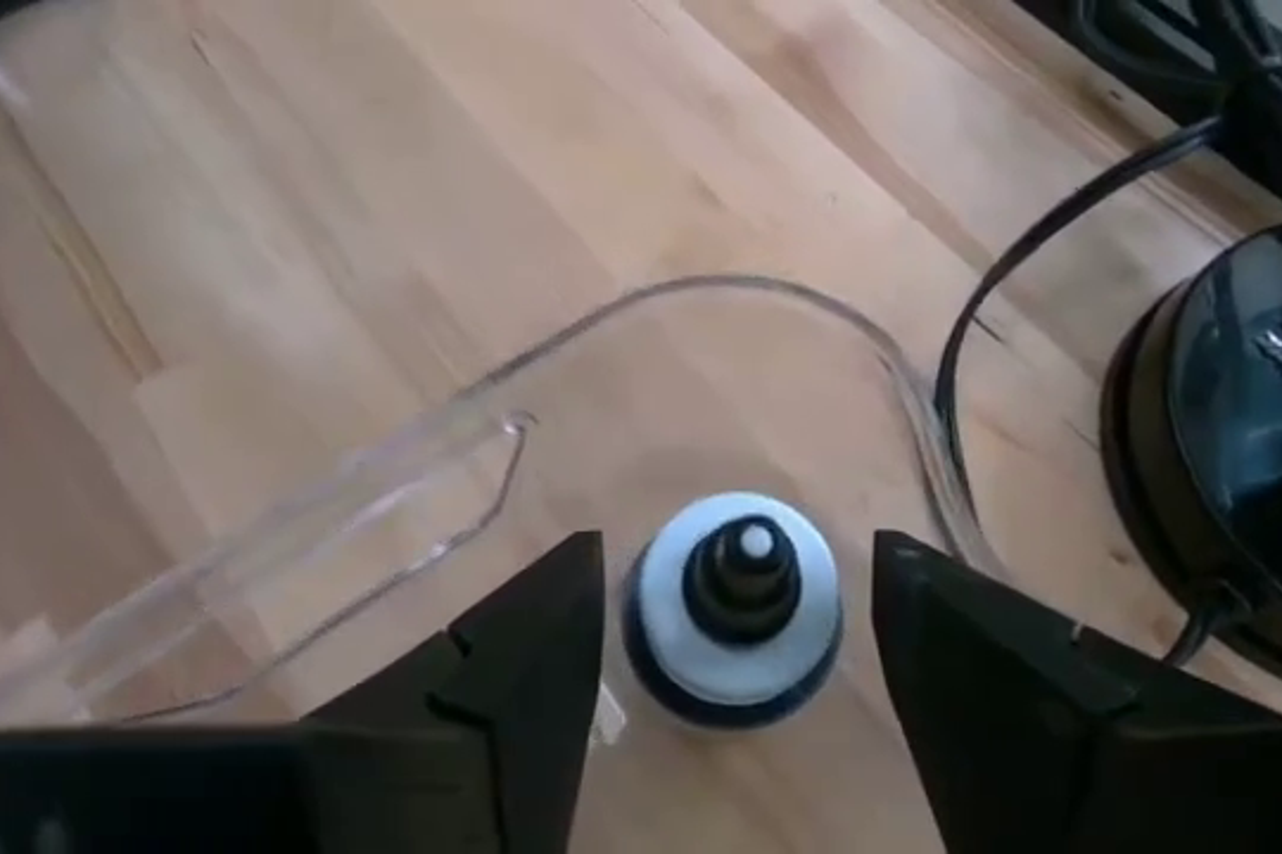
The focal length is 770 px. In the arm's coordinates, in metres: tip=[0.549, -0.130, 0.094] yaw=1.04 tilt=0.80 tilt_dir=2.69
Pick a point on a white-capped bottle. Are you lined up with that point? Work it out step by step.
White-capped bottle: at (730, 601)
Spot straight below the gripper: (746, 557)
Error right in the picture ~ -0.003 m
Error up in the picture ~ -0.007 m
Picture right, in the arm's axes = (cos(yaw), sin(yaw)) = (cos(1.04), sin(1.04)) = (0.506, 0.862)
Picture up, in the arm's axes = (-sin(yaw), cos(yaw)) = (-0.862, 0.506)
Move = error right * picture right + error up * picture up = -0.003 * (0.506, 0.862) + (-0.007) * (-0.862, 0.506) = (0.005, -0.006) m
New position = tip + move = (0.549, -0.130) + (0.005, -0.006) = (0.554, -0.136) m
Length of the move = sqrt(0.005**2 + (-0.006)**2) = 0.008 m
Lined up (within 0.02 m)? 0.008 < 0.02, so yes
